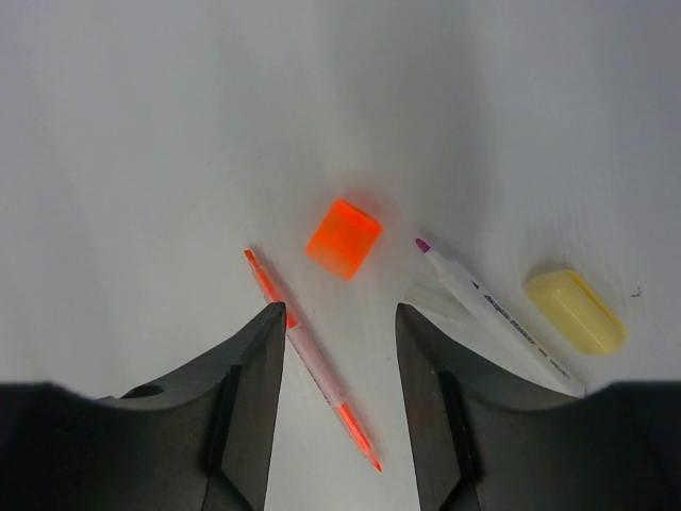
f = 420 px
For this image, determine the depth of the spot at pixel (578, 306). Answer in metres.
It's roughly 0.173 m from the lens.
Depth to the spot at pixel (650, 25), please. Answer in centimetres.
16.7 cm or so.
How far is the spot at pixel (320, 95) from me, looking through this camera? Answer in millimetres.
Its depth is about 194 mm.
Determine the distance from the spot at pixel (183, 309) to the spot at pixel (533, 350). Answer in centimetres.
Roughly 18.1 cm in a straight line.
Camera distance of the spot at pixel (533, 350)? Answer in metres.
Maybe 0.194 m.
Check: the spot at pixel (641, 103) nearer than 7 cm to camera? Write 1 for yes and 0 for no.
0
